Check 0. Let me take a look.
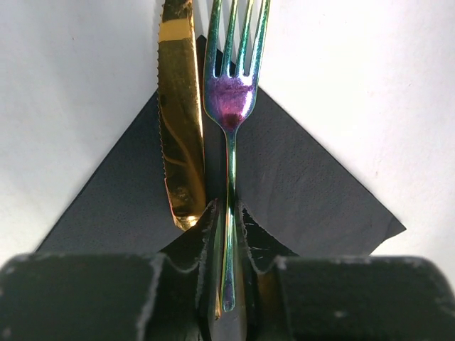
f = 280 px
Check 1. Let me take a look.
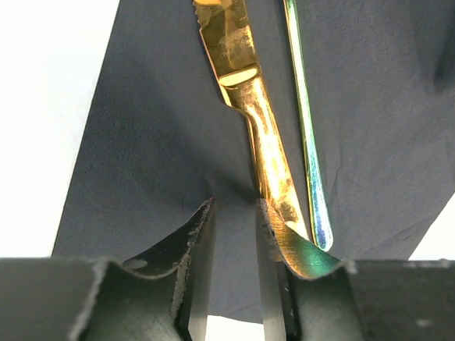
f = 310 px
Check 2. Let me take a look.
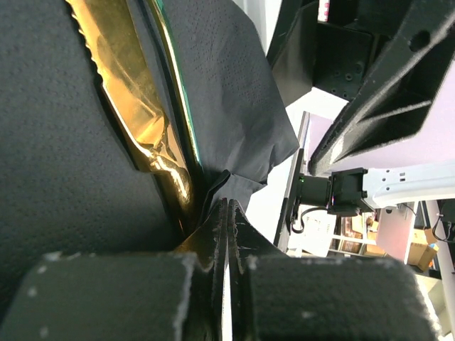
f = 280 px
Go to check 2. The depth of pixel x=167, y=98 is 10 centimeters.
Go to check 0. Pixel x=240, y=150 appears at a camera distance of 15 centimeters.
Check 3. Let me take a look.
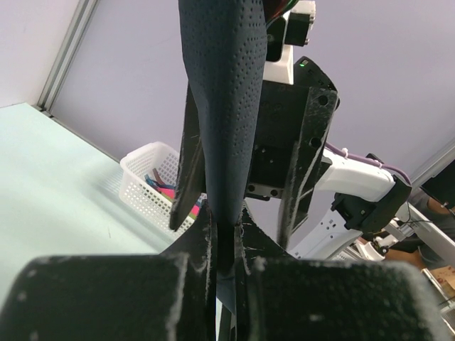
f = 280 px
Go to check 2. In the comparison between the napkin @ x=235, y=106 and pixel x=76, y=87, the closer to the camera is pixel x=76, y=87.
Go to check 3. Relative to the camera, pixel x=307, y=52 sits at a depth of 77 centimeters.
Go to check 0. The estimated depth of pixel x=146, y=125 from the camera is 13 centimeters.
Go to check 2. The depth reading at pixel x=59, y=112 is 6 centimeters.
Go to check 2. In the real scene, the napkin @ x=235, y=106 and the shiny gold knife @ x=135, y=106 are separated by 8 centimeters, point to point.
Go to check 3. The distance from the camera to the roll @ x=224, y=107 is 8 centimeters.
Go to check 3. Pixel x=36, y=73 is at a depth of 76 centimeters.
